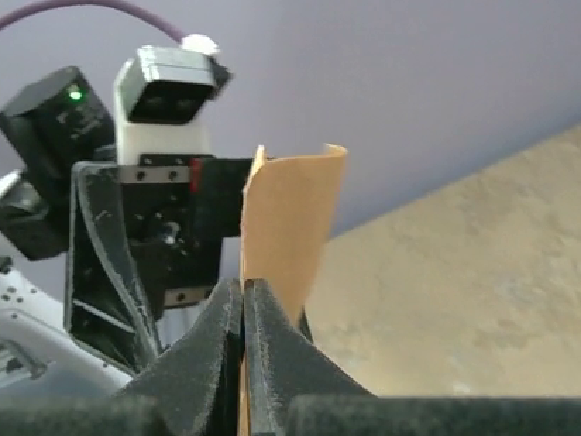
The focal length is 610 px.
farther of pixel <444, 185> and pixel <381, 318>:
pixel <444, 185>
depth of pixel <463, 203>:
35 inches
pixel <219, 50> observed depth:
31 inches
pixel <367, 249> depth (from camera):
35 inches
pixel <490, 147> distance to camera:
38 inches
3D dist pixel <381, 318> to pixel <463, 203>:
9 inches
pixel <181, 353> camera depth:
4 inches
